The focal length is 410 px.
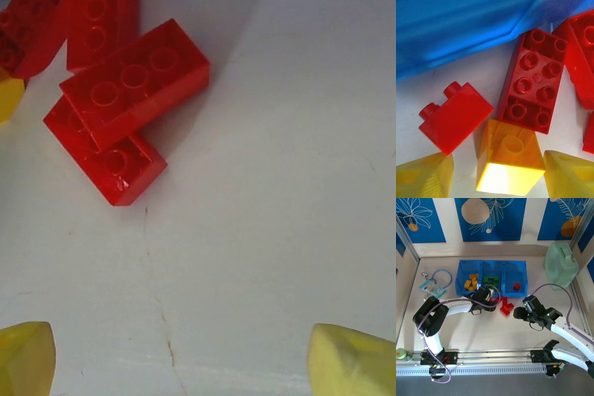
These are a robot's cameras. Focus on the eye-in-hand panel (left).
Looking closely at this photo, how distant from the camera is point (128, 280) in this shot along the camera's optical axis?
0.221 m

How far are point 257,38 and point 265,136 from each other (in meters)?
0.048

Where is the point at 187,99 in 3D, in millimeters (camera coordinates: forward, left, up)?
(210, 6, 51)

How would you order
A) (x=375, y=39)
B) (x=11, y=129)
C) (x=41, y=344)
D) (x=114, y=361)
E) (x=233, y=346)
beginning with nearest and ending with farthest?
(x=41, y=344)
(x=375, y=39)
(x=233, y=346)
(x=114, y=361)
(x=11, y=129)

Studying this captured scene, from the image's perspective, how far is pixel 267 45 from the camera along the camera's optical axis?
0.197 metres

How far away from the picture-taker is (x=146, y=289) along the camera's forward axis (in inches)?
8.57

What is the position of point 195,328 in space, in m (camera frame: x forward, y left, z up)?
(0.209, 0.001, -0.067)

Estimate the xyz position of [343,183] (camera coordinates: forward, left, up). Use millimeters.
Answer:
(186, -66, 7)

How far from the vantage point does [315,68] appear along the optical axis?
19.0cm

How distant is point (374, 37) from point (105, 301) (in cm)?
18.8

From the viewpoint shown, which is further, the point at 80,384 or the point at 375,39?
the point at 80,384

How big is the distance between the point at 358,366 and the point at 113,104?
5.78 inches

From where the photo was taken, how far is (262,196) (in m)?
0.198

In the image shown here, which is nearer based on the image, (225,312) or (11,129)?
(225,312)

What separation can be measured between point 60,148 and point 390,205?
0.584 feet

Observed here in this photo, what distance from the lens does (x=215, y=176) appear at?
20.6 centimetres

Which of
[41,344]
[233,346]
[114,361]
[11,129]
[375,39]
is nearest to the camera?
[41,344]

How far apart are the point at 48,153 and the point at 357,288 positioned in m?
0.183

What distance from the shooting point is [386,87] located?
0.592ft

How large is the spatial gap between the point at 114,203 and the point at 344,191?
108 millimetres

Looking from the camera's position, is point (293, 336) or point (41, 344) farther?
point (293, 336)

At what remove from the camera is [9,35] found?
0.225m

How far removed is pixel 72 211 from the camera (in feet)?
0.766
